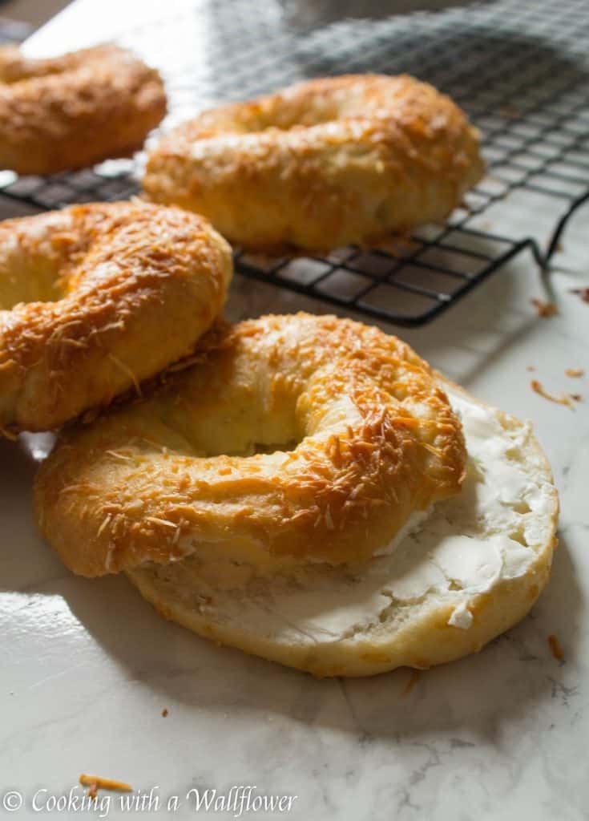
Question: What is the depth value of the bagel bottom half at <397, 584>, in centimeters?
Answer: 30.8 cm

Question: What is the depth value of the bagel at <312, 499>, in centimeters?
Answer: 31.0 cm

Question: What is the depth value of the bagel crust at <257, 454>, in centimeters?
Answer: 33.8 cm

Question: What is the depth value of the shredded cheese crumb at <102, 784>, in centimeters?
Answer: 28.8 cm

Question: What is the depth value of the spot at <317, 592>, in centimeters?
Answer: 30.9 cm

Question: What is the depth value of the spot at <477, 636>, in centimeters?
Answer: 30.6 cm

